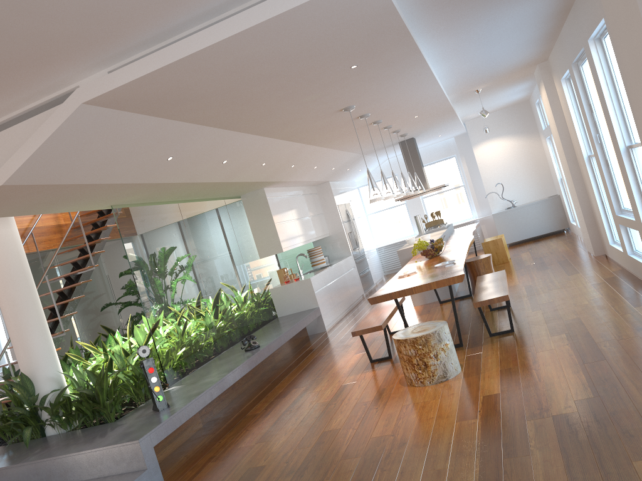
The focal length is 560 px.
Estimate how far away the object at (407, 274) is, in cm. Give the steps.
Edge pixels: (397, 277), (416, 271)
Actual size ≈ 20.6 cm
Size in the image = √((416 - 397)² + (277 - 271)²) = 20 px
Depth = focal length · actual size / size in the image = 560 · 20.6 / 20 = 576.8 cm
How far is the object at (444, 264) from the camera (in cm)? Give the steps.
Edge pixels: (434, 265), (455, 261)
Actual size ≈ 21.7 cm
Size in the image = √((455 - 434)² + (265 - 261)²) = 21 px
Depth = focal length · actual size / size in the image = 560 · 21.7 / 21 = 578.7 cm
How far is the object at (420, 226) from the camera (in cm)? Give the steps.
Edge pixels: (417, 214), (422, 235)
Actual size ≈ 36.7 cm
Size in the image = √((422 - 417)² + (235 - 214)²) = 22 px
Depth = focal length · actual size / size in the image = 560 · 36.7 / 22 = 934.2 cm
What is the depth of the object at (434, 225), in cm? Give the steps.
Edge pixels: (425, 226), (444, 222)
Actual size ≈ 37.1 cm
Size in the image = √((444 - 425)² + (226 - 222)²) = 19 px
Depth = focal length · actual size / size in the image = 560 · 37.1 / 19 = 1093.5 cm
